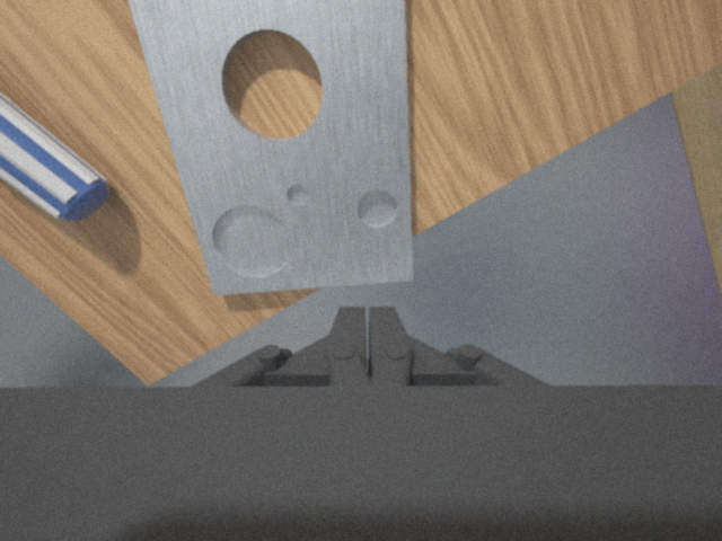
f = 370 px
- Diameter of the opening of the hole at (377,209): 2cm
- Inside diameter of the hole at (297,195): 1cm
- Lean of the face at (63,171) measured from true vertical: 37°
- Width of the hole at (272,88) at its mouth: 4cm
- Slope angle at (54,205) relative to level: 8°
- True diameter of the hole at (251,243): 4cm
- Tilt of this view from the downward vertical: 26°
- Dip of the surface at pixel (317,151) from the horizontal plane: 0°
